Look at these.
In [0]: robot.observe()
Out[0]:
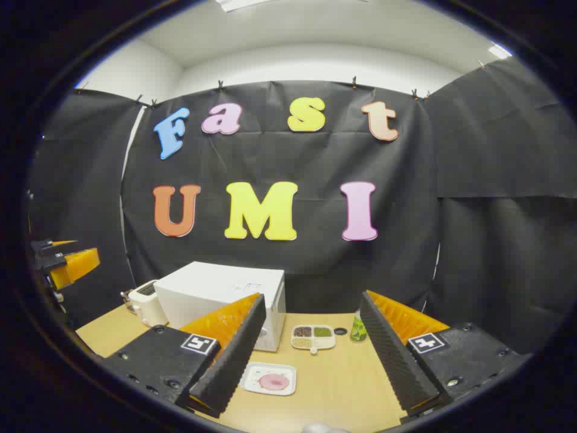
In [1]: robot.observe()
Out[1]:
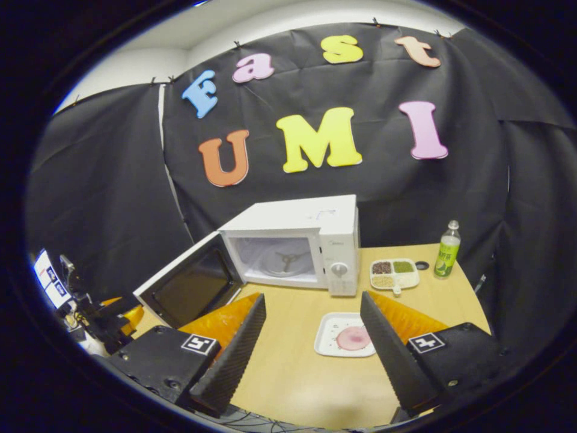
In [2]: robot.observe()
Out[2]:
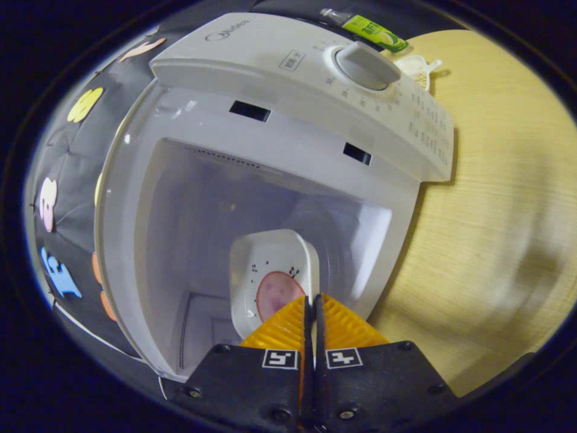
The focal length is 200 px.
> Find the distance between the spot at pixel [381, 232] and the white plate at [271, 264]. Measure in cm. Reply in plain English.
About 12.4 centimetres apart.
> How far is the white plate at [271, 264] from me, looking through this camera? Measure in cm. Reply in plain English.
17.5 centimetres, roughly.
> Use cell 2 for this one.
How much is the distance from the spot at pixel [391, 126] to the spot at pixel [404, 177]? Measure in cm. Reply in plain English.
Best guess: 8.8 centimetres.
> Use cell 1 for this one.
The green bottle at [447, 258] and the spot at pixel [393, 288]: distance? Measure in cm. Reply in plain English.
Estimated: 18.6 centimetres.
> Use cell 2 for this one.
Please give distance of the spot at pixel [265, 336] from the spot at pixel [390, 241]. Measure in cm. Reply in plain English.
They're about 17.3 centimetres apart.
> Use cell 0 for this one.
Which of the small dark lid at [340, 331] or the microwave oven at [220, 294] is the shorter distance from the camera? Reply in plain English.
Should be the microwave oven.
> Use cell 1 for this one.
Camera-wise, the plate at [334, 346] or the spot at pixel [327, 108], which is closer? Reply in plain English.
The plate at [334, 346] is nearer.
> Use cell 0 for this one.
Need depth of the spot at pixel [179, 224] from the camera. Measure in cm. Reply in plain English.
The camera is 88.3 centimetres from the spot at pixel [179, 224].
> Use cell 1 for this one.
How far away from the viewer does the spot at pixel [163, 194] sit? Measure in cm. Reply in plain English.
Looks like 87.3 centimetres.
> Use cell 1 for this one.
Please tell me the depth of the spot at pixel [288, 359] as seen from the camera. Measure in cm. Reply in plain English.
I'd say 31.9 centimetres.
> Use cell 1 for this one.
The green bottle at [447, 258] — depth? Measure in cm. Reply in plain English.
That's 37.9 centimetres.
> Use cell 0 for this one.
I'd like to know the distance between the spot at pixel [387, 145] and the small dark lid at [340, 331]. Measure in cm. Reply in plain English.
Somewhere around 93.7 centimetres.
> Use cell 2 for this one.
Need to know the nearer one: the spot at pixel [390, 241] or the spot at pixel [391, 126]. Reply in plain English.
the spot at pixel [391, 126]
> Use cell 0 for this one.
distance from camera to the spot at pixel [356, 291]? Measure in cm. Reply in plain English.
The spot at pixel [356, 291] sits about 80.7 centimetres away.
